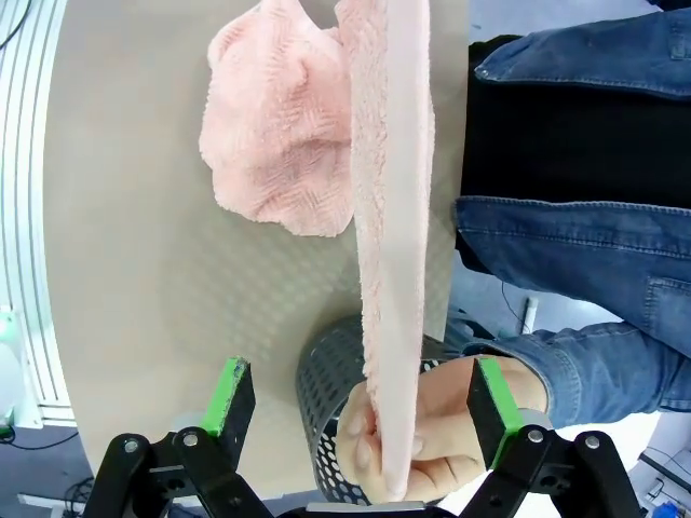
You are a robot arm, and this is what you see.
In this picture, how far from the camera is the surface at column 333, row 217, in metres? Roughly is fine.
0.52 m
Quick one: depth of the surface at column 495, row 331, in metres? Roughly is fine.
1.92 m
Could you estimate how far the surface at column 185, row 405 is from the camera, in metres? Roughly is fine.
0.51 m
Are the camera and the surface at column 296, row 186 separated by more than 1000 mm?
Nope
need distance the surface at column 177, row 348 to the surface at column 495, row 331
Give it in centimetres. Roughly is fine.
177 cm
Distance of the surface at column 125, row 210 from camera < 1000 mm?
Yep
